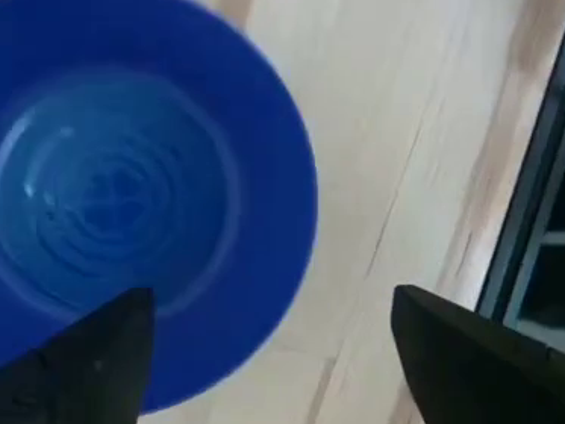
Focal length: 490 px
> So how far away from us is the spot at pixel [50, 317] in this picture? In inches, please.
roughly 6.7 in
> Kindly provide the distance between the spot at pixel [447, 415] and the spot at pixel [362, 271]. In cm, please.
roughly 12.5 cm
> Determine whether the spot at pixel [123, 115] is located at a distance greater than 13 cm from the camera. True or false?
true
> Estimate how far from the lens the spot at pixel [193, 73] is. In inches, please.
roughly 6.7 in
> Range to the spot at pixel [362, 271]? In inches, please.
roughly 8.4 in
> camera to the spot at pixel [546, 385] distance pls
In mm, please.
roughly 67 mm
